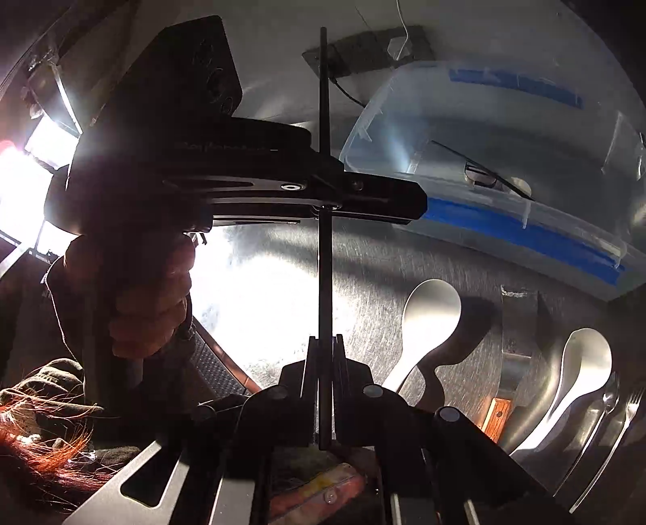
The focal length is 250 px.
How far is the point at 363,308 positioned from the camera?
30.5 cm

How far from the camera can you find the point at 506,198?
146 mm

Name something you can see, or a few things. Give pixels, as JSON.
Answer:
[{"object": "black chopstick", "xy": [324, 263]}]

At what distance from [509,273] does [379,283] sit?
6.53 inches

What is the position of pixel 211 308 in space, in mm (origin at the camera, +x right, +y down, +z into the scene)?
(-225, 66, 474)

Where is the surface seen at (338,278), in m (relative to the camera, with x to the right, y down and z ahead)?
(0.023, 0.003, 0.342)

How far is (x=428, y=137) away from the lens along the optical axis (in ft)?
1.195

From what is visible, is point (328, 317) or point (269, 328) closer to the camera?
point (328, 317)

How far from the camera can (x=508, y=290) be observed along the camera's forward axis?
0.224m

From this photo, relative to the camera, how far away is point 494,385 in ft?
0.639

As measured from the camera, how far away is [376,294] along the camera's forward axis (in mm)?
306

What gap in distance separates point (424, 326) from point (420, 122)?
0.337 m

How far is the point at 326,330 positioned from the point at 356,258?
0.233 m

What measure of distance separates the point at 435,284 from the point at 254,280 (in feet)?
0.983

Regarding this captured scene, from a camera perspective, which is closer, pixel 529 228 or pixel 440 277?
pixel 529 228

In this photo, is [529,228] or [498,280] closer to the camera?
[529,228]

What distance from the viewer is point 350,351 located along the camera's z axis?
29.2 cm

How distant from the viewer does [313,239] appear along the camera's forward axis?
397mm
